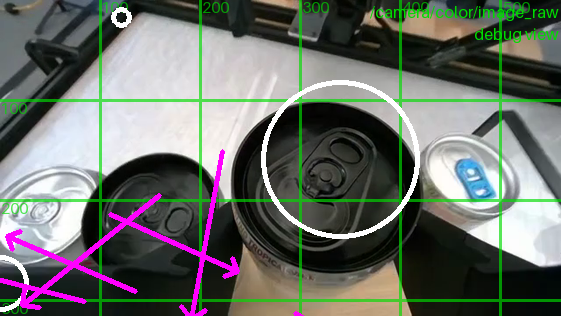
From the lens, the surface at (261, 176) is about 83 millimetres away.
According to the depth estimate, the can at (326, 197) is 80 millimetres from the camera.
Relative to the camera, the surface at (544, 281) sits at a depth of 45 millimetres.
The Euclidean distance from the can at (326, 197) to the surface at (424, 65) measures 432 millimetres.
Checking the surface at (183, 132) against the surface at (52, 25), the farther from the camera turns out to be the surface at (52, 25).
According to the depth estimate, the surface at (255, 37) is 469 millimetres from the camera.
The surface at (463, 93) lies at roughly 424 millimetres from the camera.
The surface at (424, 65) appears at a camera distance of 428 millimetres.
